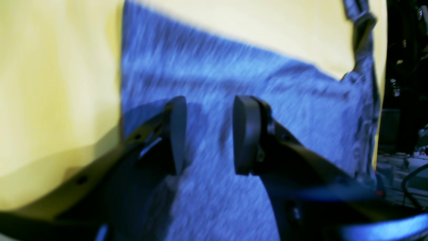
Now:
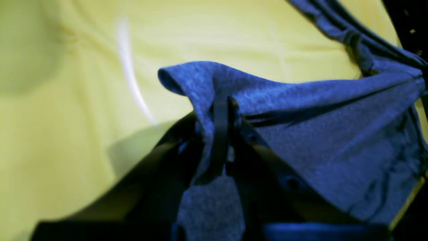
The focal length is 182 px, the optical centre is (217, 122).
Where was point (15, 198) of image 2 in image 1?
out of view
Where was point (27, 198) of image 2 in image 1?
out of view
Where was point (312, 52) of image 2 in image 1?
[333, 69]
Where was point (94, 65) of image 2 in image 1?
[76, 39]
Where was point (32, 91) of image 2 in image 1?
out of view
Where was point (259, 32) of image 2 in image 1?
[301, 32]
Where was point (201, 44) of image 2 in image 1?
[243, 34]
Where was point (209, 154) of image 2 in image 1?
moved
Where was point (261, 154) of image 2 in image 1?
on the gripper
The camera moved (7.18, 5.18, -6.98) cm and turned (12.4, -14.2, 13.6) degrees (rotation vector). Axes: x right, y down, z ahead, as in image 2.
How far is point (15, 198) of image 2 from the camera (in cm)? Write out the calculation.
Match in image 1: out of view, so can't triangulate
Estimated depth ≈ 13.1 cm
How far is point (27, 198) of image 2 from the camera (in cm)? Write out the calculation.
Match in image 1: out of view, so can't triangulate
Estimated depth ≈ 13.4 cm
